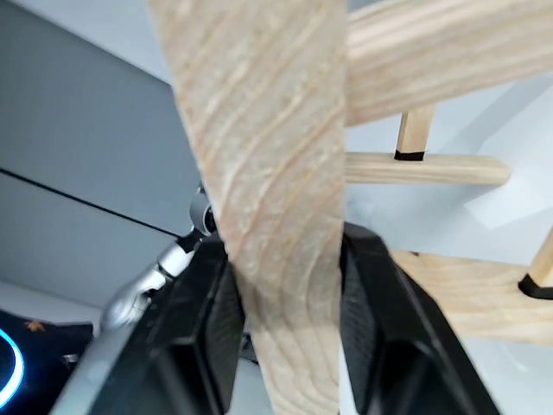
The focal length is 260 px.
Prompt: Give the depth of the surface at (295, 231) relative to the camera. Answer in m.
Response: 0.068 metres

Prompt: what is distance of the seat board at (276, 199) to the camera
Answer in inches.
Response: 2.6 inches

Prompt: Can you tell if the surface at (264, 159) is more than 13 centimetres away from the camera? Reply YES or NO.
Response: NO

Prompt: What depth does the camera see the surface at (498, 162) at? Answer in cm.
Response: 26.7 centimetres

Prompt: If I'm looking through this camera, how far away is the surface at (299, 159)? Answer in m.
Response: 0.063 metres

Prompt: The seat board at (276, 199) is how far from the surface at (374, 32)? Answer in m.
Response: 0.059 metres

